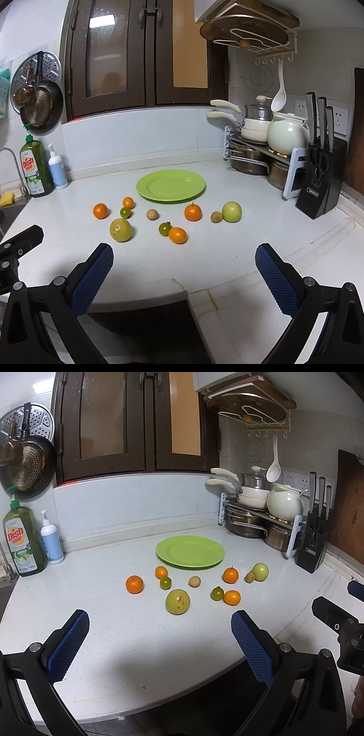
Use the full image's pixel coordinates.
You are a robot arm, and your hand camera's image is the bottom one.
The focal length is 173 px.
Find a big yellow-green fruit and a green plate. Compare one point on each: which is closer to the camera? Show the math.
Big yellow-green fruit: pixel (177, 601), depth ≈ 31.1 cm
Green plate: pixel (190, 551), depth ≈ 55.9 cm
Depths: 31.1 < 55.9
Answer: big yellow-green fruit
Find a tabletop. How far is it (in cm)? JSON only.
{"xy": [112, 632], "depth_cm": 29.1}
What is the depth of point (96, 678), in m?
0.21
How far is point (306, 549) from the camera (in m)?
0.43
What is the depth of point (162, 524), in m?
0.70
